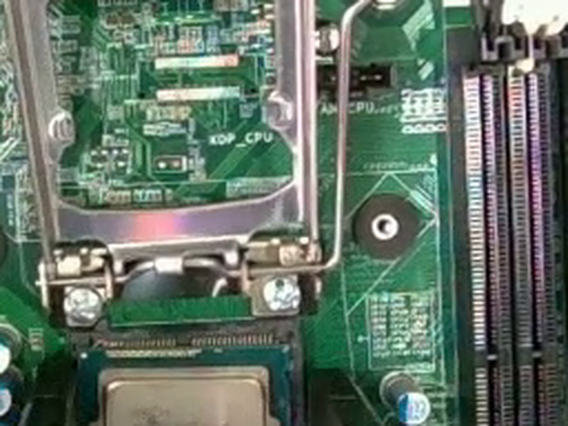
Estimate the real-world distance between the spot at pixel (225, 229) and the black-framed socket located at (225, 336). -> 0.020 meters
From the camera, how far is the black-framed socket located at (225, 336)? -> 0.163 meters
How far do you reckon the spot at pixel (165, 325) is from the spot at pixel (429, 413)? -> 0.052 meters
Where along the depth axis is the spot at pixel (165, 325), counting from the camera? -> 0.163 meters
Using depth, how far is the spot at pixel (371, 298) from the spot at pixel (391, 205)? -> 0.018 meters
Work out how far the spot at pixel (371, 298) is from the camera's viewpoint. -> 0.169 meters
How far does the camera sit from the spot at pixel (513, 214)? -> 0.168 meters
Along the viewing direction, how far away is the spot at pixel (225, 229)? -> 0.159 meters
